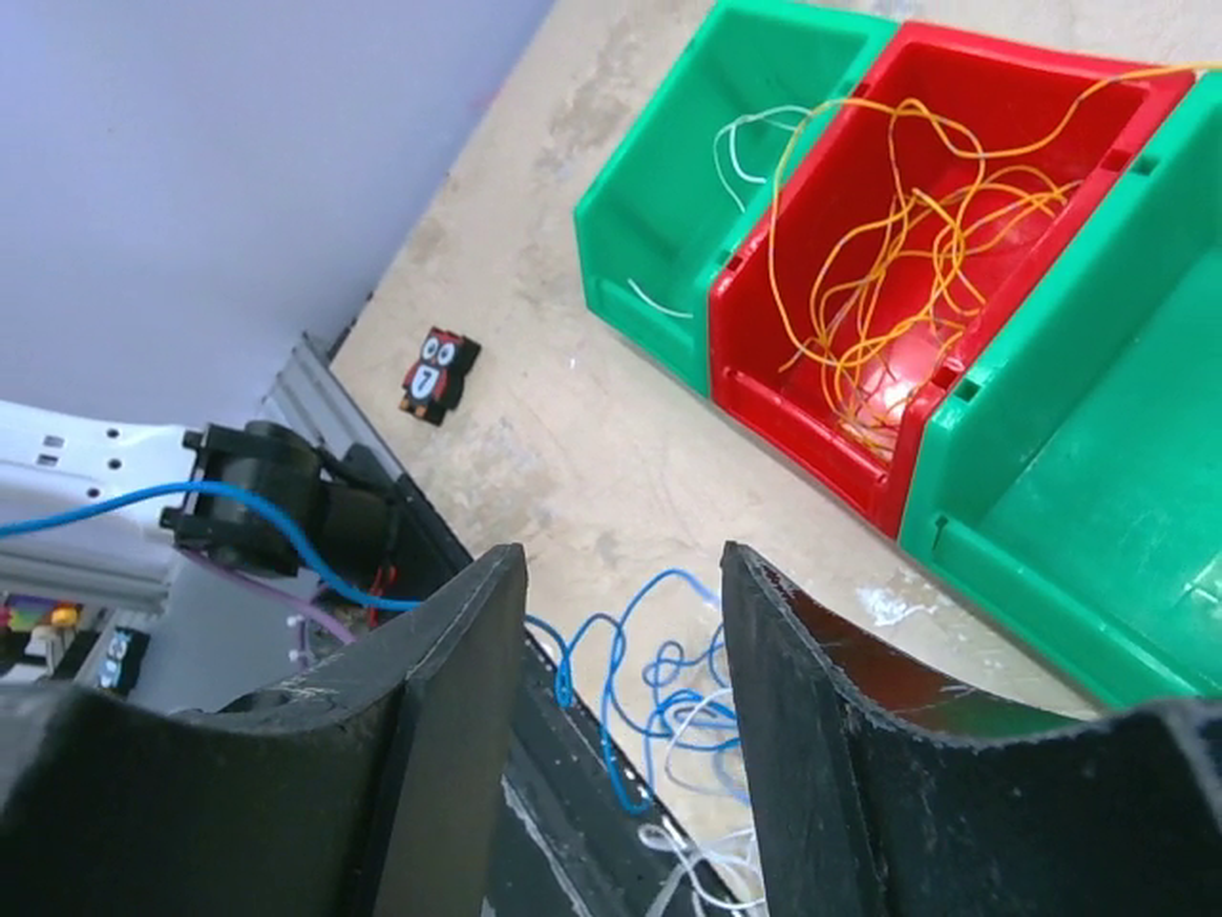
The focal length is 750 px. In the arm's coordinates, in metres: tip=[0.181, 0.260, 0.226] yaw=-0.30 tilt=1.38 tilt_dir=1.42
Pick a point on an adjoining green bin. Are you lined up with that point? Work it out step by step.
Adjoining green bin: pixel (659, 224)
Going straight down, the gripper lands at: (941, 696)
Offset right in the picture ≈ -0.099 m
Offset up in the picture ≈ 0.271 m
Picture right, in the arm's axes = (cos(yaw), sin(yaw)) = (cos(-0.30), sin(-0.30)) = (0.955, -0.296)
Picture up, in the arm's axes = (-sin(yaw), cos(yaw)) = (0.296, 0.955)
Move = offset right × picture right + offset up × picture up = -0.099 × (0.955, -0.296) + 0.271 × (0.296, 0.955) = (-0.014, 0.288) m
Goal = tip + move = (0.181, 0.260) + (-0.014, 0.288) = (0.167, 0.548) m
Distance to move = √((-0.014)² + 0.288²) = 0.288 m
Lined up (within 0.02 m)? 0.288 ≥ 0.02, so no
